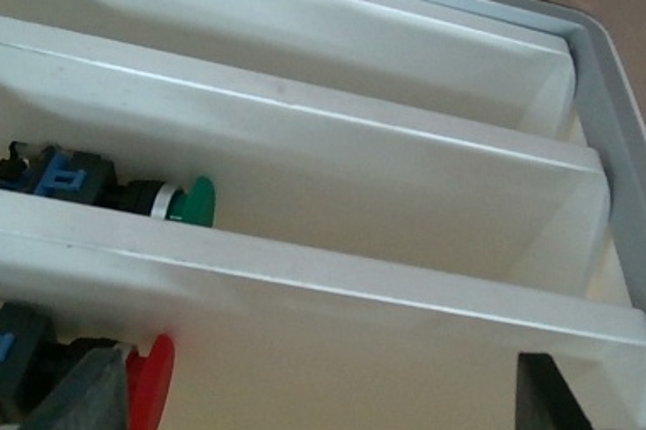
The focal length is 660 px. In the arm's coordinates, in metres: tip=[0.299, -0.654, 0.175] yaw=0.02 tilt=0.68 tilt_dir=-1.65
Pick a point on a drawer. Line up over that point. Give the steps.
Drawer: at (325, 303)
Where the gripper would land: (333, 301)
Offset right in the image ~ -0.002 m
Offset up in the image ~ -0.002 m
Image right, in the arm's axes = (cos(yaw), sin(yaw)) = (cos(0.02), sin(0.02)) = (1.000, 0.020)
Image up, in the arm's axes = (-sin(yaw), cos(yaw)) = (-0.020, 1.000)
Move = offset right * image right + offset up * image up = -0.002 * (1.000, 0.020) + (-0.002) * (-0.020, 1.000) = (-0.002, -0.002) m
Target = tip + move = (0.299, -0.654) + (-0.002, -0.002) = (0.297, -0.656) m
Length of the move = sqrt((-0.002)**2 + (-0.002)**2) = 0.003 m
Lined up before moving (within 0.02 m)? 0.003 < 0.02, so yes
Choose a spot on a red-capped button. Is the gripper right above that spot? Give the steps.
Red-capped button: at (2, 364)
Where the gripper would land: (333, 301)
Offset right in the image ~ -0.096 m
Offset up in the image ~ -0.020 m
Image right, in the arm's axes = (cos(yaw), sin(yaw)) = (cos(0.02), sin(0.02)) = (1.000, 0.020)
Image up, in the arm's axes = (-sin(yaw), cos(yaw)) = (-0.020, 1.000)
Move = offset right * image right + offset up * image up = -0.096 * (1.000, 0.020) + (-0.020) * (-0.020, 1.000) = (-0.096, -0.022) m
Target = tip + move = (0.299, -0.654) + (-0.096, -0.022) = (0.203, -0.676) m
Length of the move = sqrt((-0.096)**2 + (-0.022)**2) = 0.098 m
Lined up (within 0.02 m)? 0.098 >= 0.02, so no
